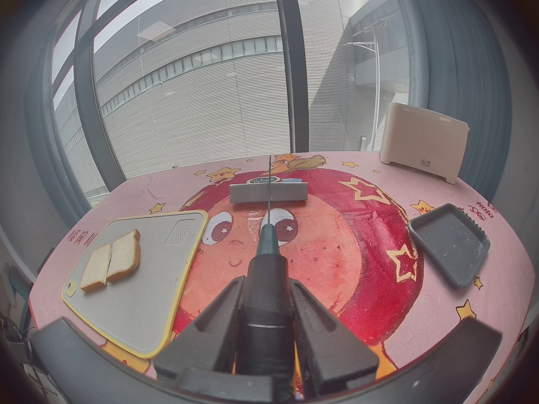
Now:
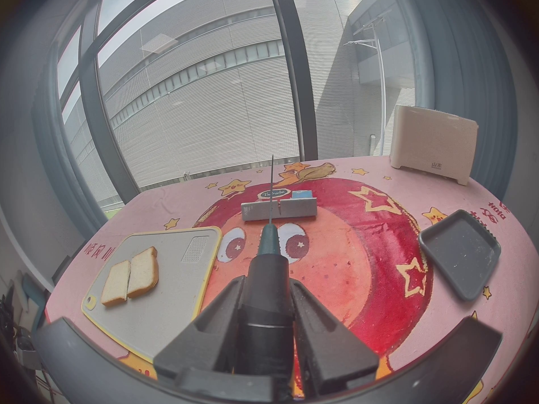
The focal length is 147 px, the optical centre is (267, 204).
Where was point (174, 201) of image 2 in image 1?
[161, 187]
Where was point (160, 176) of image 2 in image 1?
[147, 165]
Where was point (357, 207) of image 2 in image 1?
[346, 195]
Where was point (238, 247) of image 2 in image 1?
[224, 230]
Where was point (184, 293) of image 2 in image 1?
[166, 276]
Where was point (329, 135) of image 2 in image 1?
[321, 132]
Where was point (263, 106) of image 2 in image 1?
[256, 98]
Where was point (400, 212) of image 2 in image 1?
[389, 202]
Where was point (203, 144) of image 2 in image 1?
[193, 134]
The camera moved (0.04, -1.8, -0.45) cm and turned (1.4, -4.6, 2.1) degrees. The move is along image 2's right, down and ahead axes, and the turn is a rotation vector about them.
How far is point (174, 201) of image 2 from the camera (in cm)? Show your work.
In image 1: (161, 187)
Lens distortion: too large to triangulate
Estimated depth: about 35.2 cm
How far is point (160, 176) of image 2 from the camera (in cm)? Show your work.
In image 1: (147, 165)
Lens distortion: too large to triangulate
Estimated depth: about 95.3 cm
